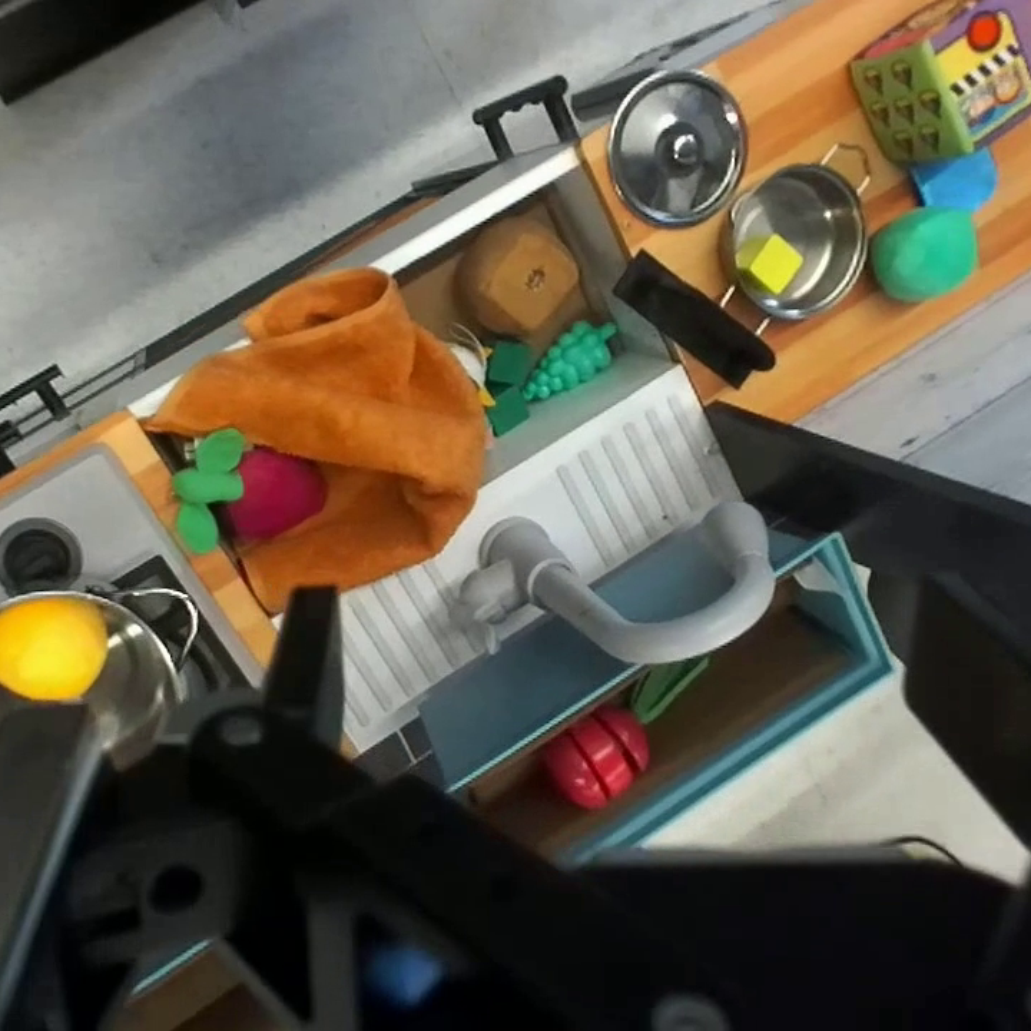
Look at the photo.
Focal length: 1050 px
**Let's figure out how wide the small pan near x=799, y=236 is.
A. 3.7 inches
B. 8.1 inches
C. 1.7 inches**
A

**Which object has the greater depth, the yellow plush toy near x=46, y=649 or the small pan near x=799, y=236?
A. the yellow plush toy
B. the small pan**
B

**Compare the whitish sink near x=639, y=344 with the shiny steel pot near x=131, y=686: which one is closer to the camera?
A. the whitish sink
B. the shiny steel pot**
B

